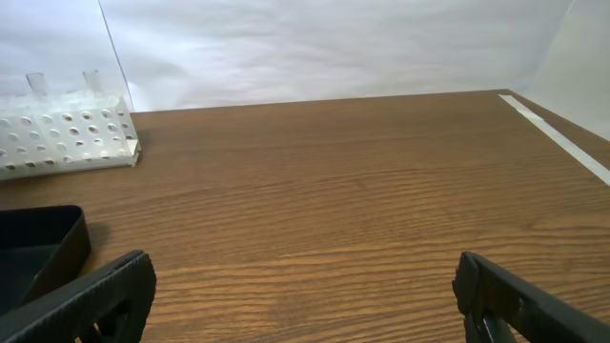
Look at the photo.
(1) the rack @ x=66, y=138 less than 30 inches from the end effector fingertips
Solution: yes
